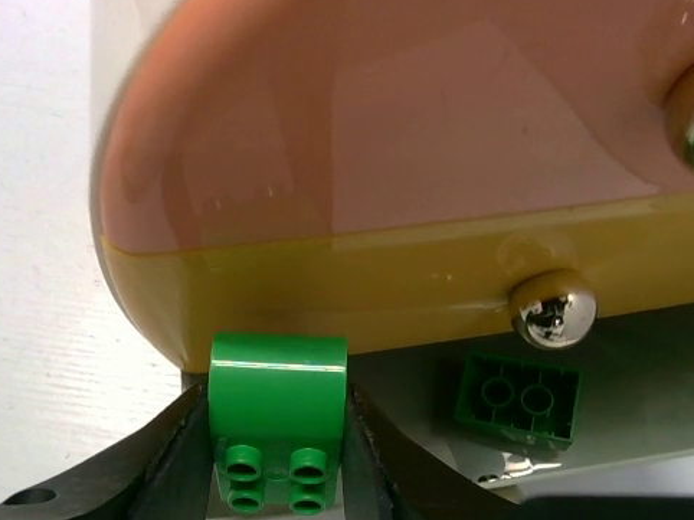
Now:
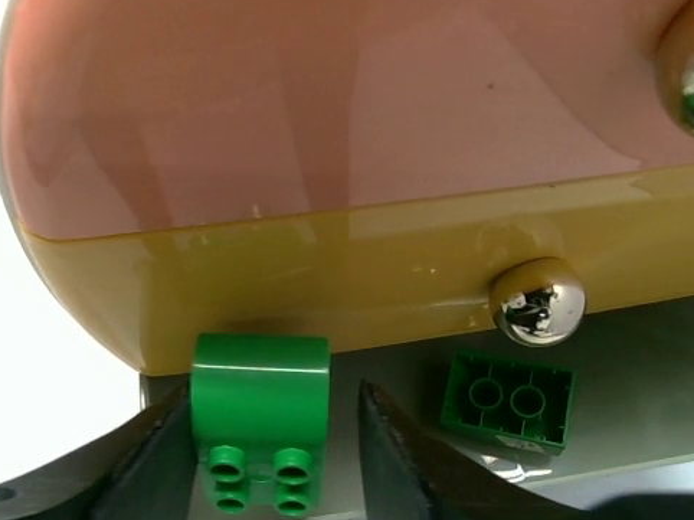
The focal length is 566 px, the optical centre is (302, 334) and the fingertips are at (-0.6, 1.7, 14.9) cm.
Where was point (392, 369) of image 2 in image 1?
[411, 368]
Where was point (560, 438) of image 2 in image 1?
[568, 434]
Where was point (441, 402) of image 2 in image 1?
[455, 399]
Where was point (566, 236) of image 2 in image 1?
[580, 250]
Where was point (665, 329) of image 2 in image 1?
[671, 333]
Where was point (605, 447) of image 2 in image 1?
[611, 442]
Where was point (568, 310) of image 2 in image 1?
[580, 317]
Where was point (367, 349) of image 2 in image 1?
[386, 350]
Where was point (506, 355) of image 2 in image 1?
[517, 356]
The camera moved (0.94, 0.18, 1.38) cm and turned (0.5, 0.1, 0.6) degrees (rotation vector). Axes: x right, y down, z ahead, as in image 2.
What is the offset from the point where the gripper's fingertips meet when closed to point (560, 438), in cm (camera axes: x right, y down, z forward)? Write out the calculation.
Same point in image 1: (568, 434)
Lens distortion: small
Without the rotation = (568, 434) rotated by (-0.5, -0.1, -0.6) degrees = (568, 436)
Shift in x = 568 - 560 = 8 px, too small to triangulate
Depth by eye ≈ 17.0 cm
Right of the camera = (x - centre x) * depth / focal length = (560 - 302) * 17.0 / 566 = 7.7 cm
Down from the camera = (y - centre y) * depth / focal length = (438 - 334) * 17.0 / 566 = 3.1 cm
From the fingertips = (right, down, depth) - fingertips = (7.7, 3.1, 17.0) - (-0.6, 1.7, 14.9) = (8.3, 1.4, 2.1) cm
Between the fingers? no
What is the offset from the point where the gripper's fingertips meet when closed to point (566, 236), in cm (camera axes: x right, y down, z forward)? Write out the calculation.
Same point in image 1: (580, 250)
Lens distortion: small
Without the rotation = (580, 250) rotated by (-0.5, -0.1, -0.6) degrees = (578, 252)
Shift in y = 252 - 236 = 16 px
Pixels from centre = 252 - 334 = -82 px
Depth = (focal length * move down - pixels from centre * move ahead) / shift = (566 * 0.18 - (-82) * 1.38) / 16 = (101.88 - (-113.16)) / 16 = 215.04 / 16 = 13.4 cm
Right of the camera = (x - centre x) * depth / focal length = (566 - 302) * 13.4 / 566 = 6.3 cm
Down from the camera = (y - centre y) * depth / focal length = (236 - 334) * 13.4 / 566 = -2.3 cm
From the fingertips = (right, down, depth) - fingertips = (6.3, -2.3, 13.4) - (-0.6, 1.7, 14.9) = (6.9, -4.0, -1.5) cm
Between the fingers? no
